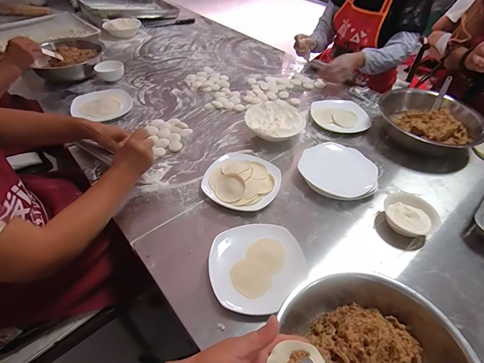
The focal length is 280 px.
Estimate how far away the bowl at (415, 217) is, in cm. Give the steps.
Edges: (385, 215), (439, 216)
Real size ≈ 12.1 cm
Size in pixels = √((439 − 385)² + (216 − 215)²) = 54 px
Depth = focal length × real size / size in pixels = 280 × 12.1 / 54 = 62.7 cm
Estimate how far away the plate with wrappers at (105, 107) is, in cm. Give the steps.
Edges: (69, 112), (132, 100)
Real size ≈ 21.0 cm
Size in pixels = √((132 − 69)² + (112 − 100)²) = 64 px
Depth = focal length × real size / size in pixels = 280 × 21.0 / 64 = 91.9 cm
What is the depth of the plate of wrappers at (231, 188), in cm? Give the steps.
Edges: (201, 181), (281, 181)
Real size ≈ 19.8 cm
Size in pixels = 281 − 201 = 80 px
Depth = focal length × real size / size in pixels = 280 × 19.8 / 80 = 69.3 cm
